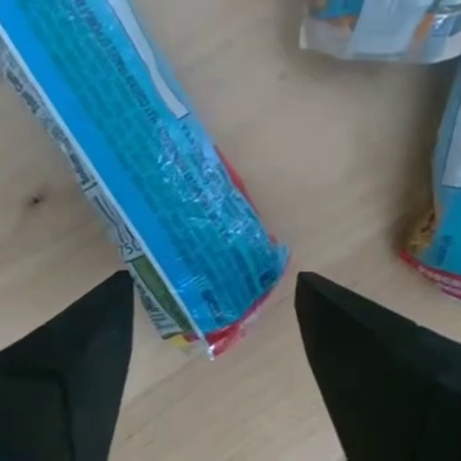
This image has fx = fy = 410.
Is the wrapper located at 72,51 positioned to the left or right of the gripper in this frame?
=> left
